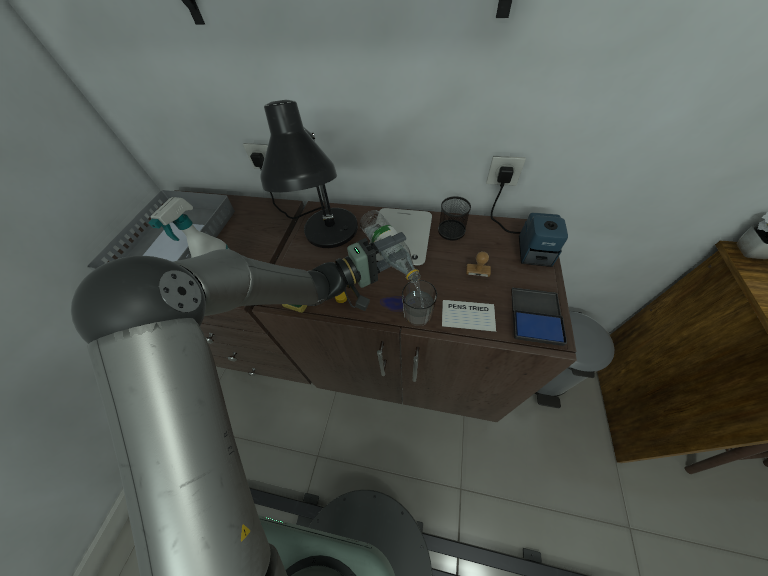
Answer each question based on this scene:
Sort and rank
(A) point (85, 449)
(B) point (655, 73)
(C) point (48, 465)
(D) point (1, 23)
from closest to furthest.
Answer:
(B) point (655, 73), (D) point (1, 23), (C) point (48, 465), (A) point (85, 449)

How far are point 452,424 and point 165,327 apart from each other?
4.227 ft

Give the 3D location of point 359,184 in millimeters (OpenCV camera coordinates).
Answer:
(-79, -334, 946)

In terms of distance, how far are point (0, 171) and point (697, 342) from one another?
1.977 metres

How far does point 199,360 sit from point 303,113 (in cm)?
75.1

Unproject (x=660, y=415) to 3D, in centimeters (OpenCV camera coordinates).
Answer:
(94.0, 43.3, 99.7)

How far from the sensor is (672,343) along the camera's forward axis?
3.233 ft

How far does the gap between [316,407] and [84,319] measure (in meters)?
1.260

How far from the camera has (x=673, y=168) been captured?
72.4 cm

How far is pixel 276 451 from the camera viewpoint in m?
1.282

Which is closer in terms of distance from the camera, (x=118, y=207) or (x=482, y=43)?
(x=482, y=43)

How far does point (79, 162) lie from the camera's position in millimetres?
888

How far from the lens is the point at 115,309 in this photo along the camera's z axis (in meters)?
0.240

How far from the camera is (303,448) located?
128.2 centimetres

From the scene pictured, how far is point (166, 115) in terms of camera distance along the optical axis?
879 millimetres

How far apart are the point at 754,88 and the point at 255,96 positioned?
1096mm

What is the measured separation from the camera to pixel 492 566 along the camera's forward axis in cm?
100.3

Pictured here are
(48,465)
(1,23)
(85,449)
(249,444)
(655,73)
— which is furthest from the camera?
(249,444)

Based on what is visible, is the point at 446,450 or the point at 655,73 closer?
the point at 655,73

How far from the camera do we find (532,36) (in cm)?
57.8

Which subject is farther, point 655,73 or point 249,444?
point 249,444

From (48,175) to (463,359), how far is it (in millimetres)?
1255

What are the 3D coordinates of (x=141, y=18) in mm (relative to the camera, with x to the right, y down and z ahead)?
(-566, -629, 685)
